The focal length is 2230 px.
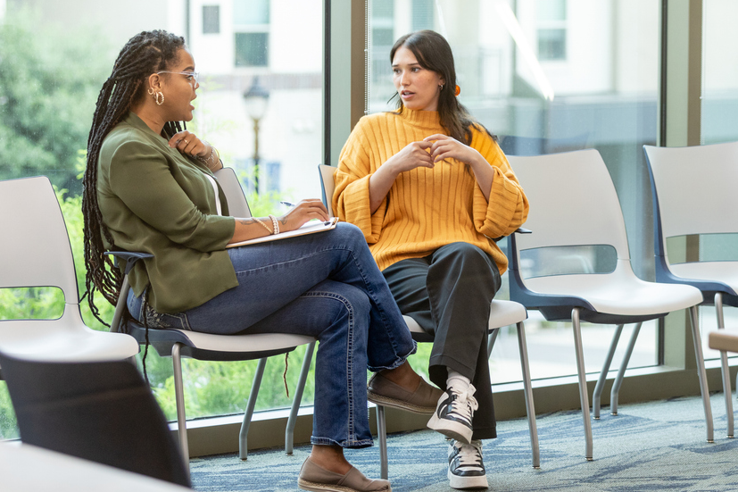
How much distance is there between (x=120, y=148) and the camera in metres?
5.53

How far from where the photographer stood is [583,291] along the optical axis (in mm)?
7152

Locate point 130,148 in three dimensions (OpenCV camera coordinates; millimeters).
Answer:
(-591, -241, 5545)

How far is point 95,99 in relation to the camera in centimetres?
659

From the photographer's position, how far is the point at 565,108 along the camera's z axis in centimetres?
833

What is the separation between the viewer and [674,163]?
806cm

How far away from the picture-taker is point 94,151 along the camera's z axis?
585 cm

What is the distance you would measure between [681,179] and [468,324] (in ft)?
7.49

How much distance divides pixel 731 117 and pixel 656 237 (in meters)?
1.45

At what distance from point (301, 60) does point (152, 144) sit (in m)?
1.65

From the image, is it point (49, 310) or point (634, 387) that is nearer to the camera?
point (49, 310)

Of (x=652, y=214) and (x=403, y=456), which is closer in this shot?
(x=403, y=456)

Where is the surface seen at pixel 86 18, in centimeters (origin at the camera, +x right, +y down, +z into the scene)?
(-82, -66, 650)

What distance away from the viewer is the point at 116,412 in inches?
92.5

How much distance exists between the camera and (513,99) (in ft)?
26.5

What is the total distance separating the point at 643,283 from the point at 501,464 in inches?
42.7

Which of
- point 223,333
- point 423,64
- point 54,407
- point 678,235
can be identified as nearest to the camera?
point 54,407

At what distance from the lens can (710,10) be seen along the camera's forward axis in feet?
29.3

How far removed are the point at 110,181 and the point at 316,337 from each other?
0.67 metres

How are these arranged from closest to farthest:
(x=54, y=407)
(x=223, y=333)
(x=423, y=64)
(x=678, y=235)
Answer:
(x=54, y=407), (x=223, y=333), (x=423, y=64), (x=678, y=235)

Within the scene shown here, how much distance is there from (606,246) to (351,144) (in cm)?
206

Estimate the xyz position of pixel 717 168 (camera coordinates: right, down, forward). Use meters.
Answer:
(1.29, -0.29, 8.21)

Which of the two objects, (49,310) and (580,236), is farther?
(580,236)
